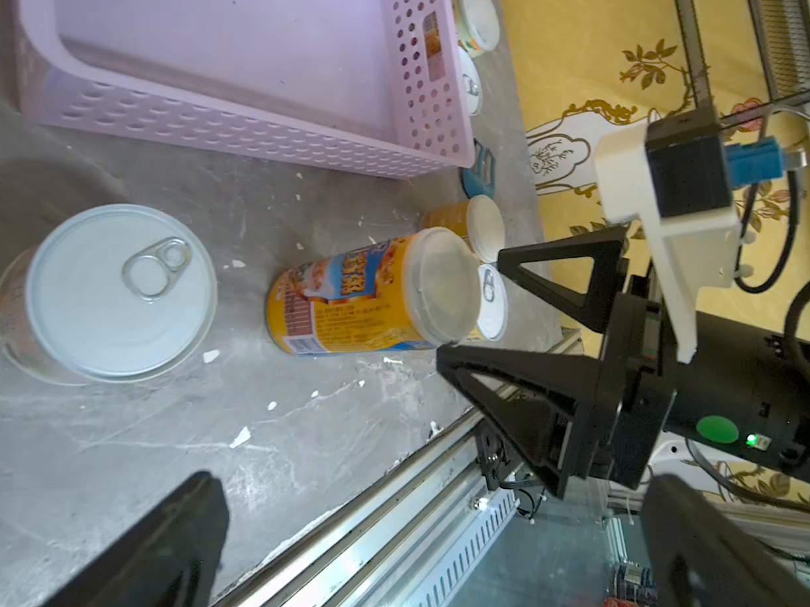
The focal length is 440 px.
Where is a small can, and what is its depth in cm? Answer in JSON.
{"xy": [386, 296], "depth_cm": 25.2}
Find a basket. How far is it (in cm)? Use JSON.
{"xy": [232, 2], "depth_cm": 33.8}
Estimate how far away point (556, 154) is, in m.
0.84
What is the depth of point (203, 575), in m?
0.09
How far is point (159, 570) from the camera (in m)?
0.08
